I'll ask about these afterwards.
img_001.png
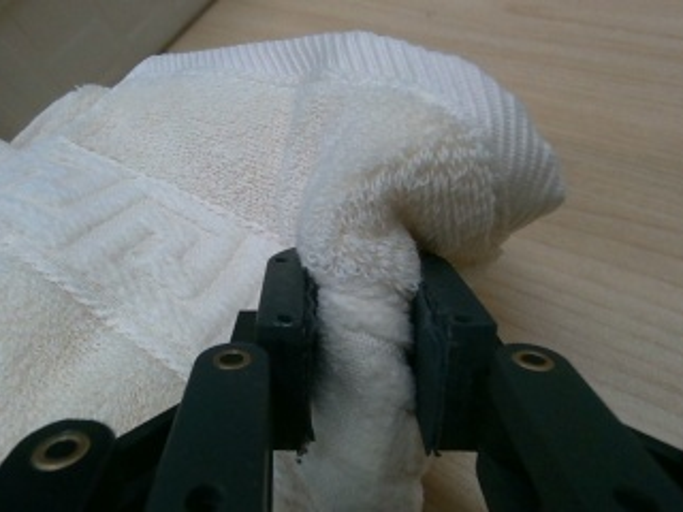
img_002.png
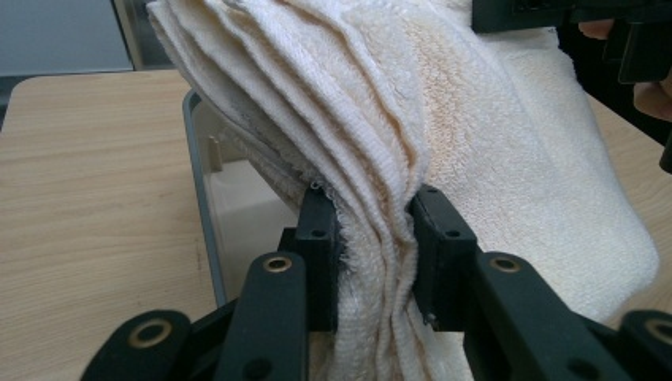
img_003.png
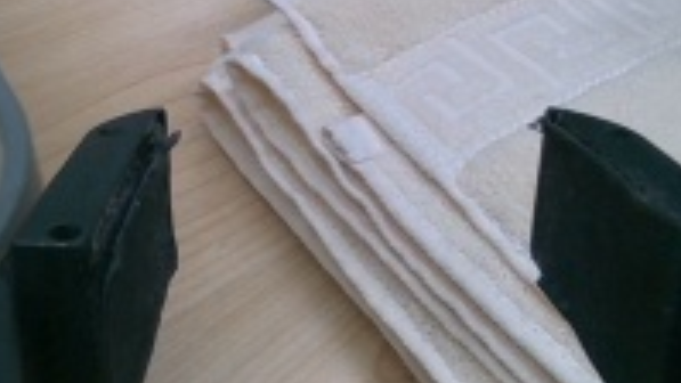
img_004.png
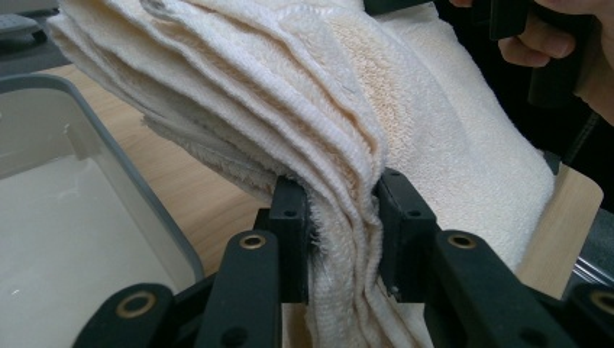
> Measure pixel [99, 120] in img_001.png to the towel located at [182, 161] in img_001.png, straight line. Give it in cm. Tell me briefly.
Close to 5.3 cm.
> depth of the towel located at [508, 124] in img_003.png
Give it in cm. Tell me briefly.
Roughly 21.3 cm from the viewpoint.
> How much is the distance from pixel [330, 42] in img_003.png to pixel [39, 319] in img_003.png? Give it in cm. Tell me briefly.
Close to 16.8 cm.
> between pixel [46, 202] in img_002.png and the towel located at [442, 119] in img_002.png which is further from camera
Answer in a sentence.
The more distant is pixel [46, 202] in img_002.png.
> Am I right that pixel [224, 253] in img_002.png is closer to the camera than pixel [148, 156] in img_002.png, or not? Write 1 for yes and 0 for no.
1
